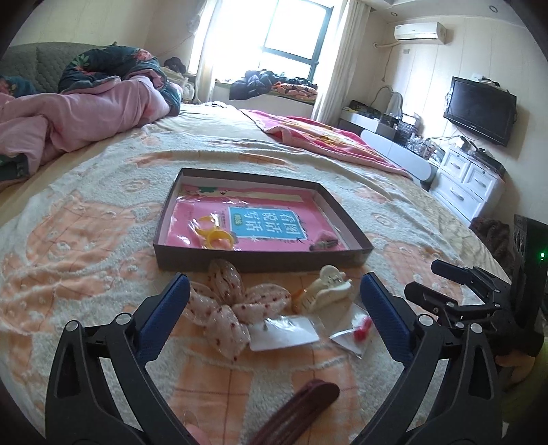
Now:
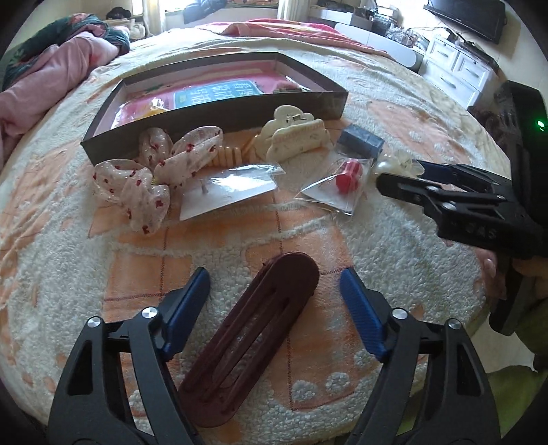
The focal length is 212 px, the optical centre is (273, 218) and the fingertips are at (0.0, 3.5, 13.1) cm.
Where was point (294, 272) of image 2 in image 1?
[324, 392]
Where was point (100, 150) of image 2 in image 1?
[170, 258]
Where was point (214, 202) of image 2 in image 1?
[276, 342]
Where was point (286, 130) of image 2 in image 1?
[327, 291]
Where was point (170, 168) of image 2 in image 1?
[248, 313]
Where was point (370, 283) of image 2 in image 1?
[365, 397]
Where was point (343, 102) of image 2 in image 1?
[368, 255]
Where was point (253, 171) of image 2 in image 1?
[302, 322]
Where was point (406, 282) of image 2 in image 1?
[388, 396]
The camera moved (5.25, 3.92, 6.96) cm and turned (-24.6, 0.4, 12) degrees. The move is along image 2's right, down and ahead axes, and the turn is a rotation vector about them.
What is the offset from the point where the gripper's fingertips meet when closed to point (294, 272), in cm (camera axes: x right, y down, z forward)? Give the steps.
In image 1: (324, 392)
Lens distortion: too large to triangulate
Estimated depth ≈ 9.9 cm
Right of the camera = (x − centre x) × depth ÷ focal length = (294 − 273) × 9.9 ÷ 212 = 1.0 cm
Down from the camera = (y − centre y) × depth ÷ focal length = (272 − 218) × 9.9 ÷ 212 = 2.5 cm
Offset = (right, down, depth) − fingertips = (1.0, 2.5, 9.9) − (0.0, 3.5, 13.1) = (1.0, -1.0, -3.2) cm
Would the fingertips close on that exact spot? maybe
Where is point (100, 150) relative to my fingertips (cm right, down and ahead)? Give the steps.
In image 1: (170, 258)
Lens distortion: too large to triangulate
Estimated depth ≈ 14.4 cm
Right of the camera ≈ -16.6 cm
Down from the camera ≈ -6.5 cm
Offset = (right, down, depth) − fingertips = (-16.6, -6.5, 14.4) − (0.0, 3.5, 13.1) = (-16.6, -10.0, 1.3) cm
Would the fingertips close on that exact spot? no
